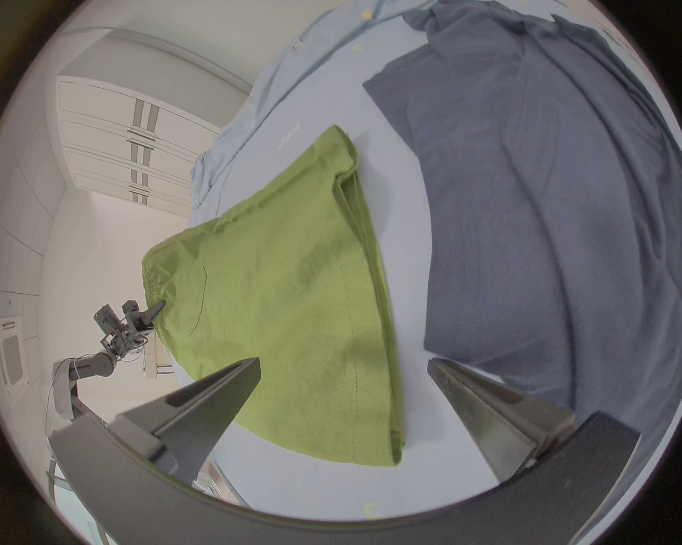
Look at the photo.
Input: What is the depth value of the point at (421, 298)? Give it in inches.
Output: Around 3.8 in.
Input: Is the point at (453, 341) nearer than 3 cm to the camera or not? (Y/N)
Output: N.
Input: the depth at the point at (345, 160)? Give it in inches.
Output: The depth is 5.6 in.
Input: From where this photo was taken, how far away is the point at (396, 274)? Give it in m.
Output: It's roughly 0.108 m from the lens.
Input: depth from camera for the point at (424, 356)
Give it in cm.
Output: Maybe 8.9 cm.
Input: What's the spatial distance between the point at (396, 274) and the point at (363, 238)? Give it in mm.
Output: roughly 34 mm
